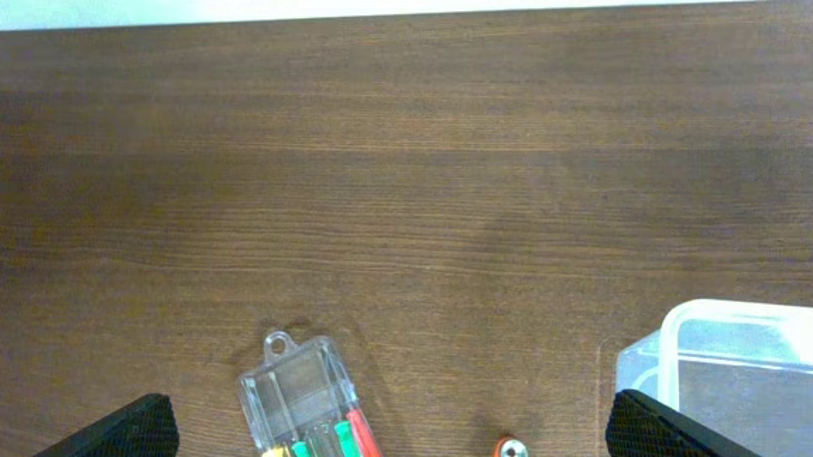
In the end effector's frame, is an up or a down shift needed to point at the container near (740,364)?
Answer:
Down.
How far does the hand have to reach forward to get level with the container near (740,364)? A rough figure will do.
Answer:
17 centimeters.
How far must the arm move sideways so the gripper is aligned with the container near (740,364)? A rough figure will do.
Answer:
Right: 23 centimeters.
